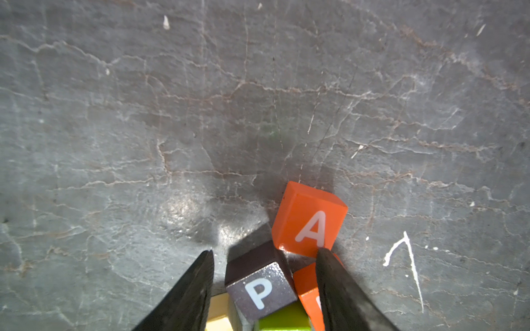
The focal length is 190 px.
Please say if the cube at (289, 319) is on the left or right of the tool. Right
how far is the white letter at (256, 297) off the gripper centerline, left or right in meters? 0.004 meters left
Give me the side offset to the block at (258, 277), measured from the fingertips. Use meters. 0.003 meters left
Which vertical way does the arm shift, in its camera's picture, to aim straight at the cube at (289, 319)? Down
